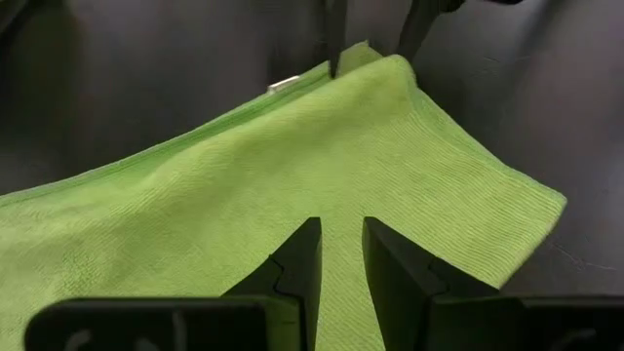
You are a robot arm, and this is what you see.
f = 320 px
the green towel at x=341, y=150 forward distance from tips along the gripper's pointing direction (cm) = 9.2
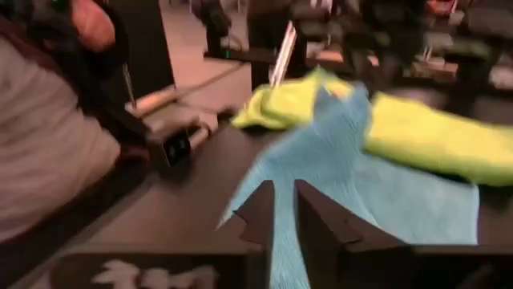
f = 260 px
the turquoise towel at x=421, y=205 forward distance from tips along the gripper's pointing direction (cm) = 12.7
